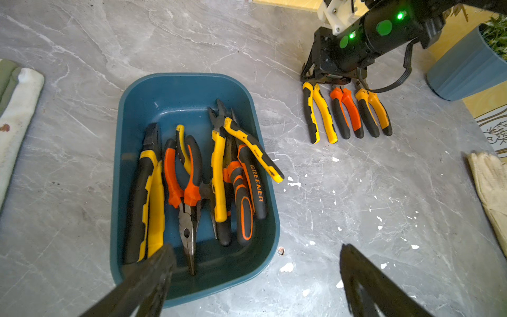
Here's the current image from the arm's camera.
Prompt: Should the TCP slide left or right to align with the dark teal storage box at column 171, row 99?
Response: left

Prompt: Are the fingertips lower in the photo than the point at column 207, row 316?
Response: no

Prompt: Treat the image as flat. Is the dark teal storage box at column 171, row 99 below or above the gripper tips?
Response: above

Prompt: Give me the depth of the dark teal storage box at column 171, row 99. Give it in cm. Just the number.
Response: 26.2

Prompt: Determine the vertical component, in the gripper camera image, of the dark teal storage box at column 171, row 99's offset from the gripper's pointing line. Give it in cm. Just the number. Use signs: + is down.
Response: -3.6

